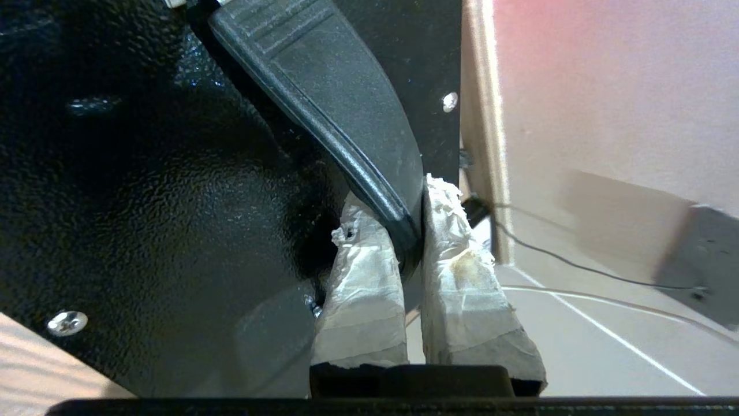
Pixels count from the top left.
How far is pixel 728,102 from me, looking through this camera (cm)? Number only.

30.6

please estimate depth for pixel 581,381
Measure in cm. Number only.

67.5

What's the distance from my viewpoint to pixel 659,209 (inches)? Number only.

16.9

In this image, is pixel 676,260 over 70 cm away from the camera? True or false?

false

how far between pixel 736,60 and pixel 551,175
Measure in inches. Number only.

9.9

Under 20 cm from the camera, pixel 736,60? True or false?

false

